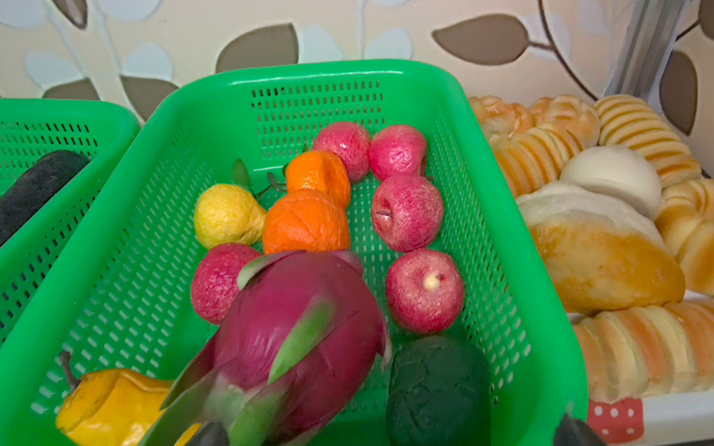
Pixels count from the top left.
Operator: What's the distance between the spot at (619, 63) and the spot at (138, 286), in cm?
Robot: roughly 53 centimeters
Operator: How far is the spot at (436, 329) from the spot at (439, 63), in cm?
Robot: roughly 31 centimeters
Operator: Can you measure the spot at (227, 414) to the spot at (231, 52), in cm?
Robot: roughly 38 centimeters
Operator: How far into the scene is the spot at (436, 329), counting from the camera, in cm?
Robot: roughly 27 centimeters
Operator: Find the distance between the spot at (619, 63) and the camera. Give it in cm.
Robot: roughly 47 centimeters
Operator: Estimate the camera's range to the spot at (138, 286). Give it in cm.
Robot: roughly 29 centimeters
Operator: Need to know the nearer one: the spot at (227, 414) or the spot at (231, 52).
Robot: the spot at (227, 414)
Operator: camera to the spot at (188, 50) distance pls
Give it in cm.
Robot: roughly 46 centimeters
